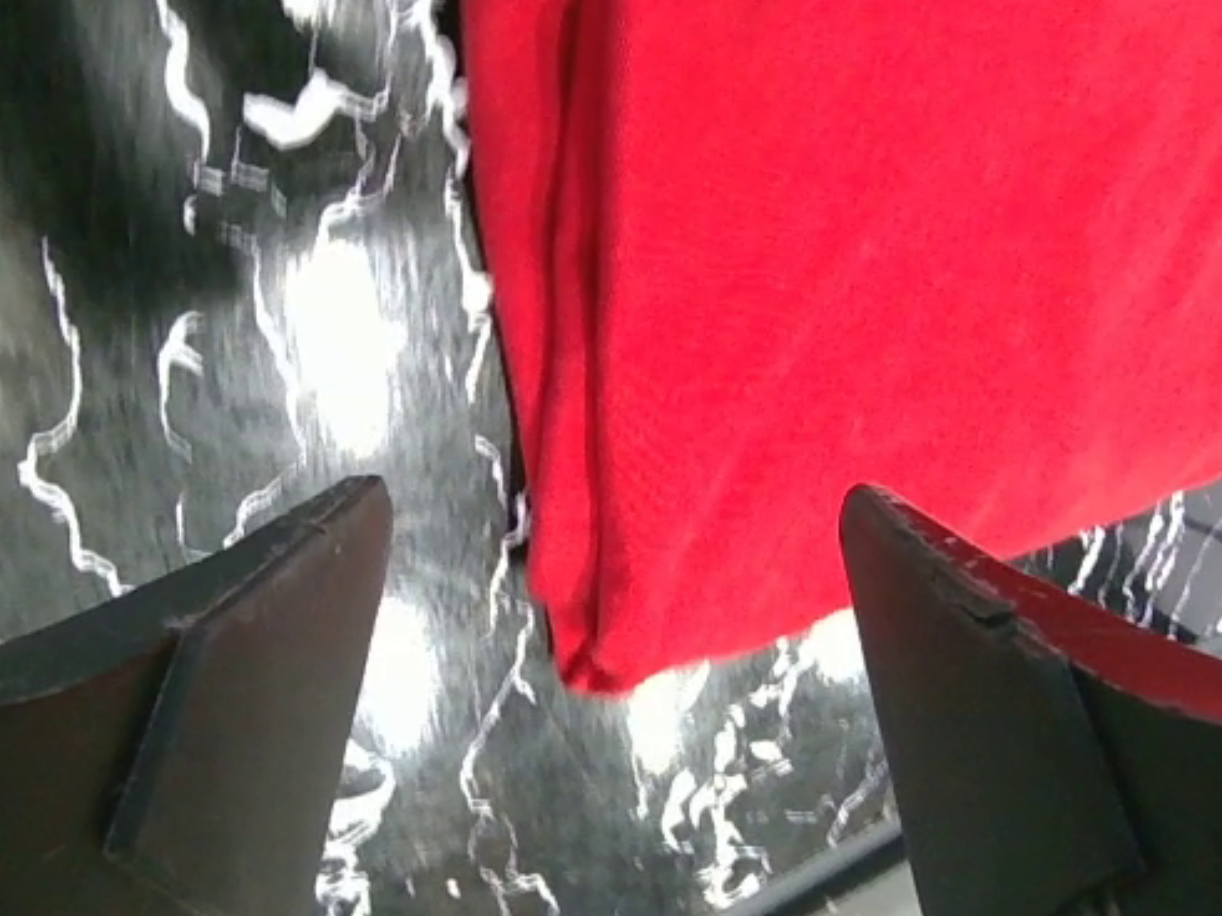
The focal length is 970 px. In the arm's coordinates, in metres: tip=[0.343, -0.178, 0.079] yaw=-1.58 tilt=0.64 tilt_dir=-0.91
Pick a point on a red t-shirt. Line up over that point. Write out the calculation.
Red t-shirt: at (897, 200)
Spot straight below the gripper: (455, 344)
Offset right in the picture ~ 0.090 m
Offset up in the picture ~ 0.027 m
Picture right, in the arm's axes = (cos(yaw), sin(yaw)) = (cos(-1.58), sin(-1.58)) = (-0.009, -1.000)
Picture up, in the arm's axes = (-sin(yaw), cos(yaw)) = (1.000, -0.009)
Move = offset right * picture right + offset up * picture up = 0.090 * (-0.009, -1.000) + 0.027 * (1.000, -0.009) = (0.026, -0.090) m
New position = tip + move = (0.343, -0.178) + (0.026, -0.090) = (0.369, -0.268) m
Length of the move = sqrt(0.026**2 + (-0.090)**2) = 0.094 m
Lined up before moving (within 0.02 m)? 0.094 >= 0.02, so no
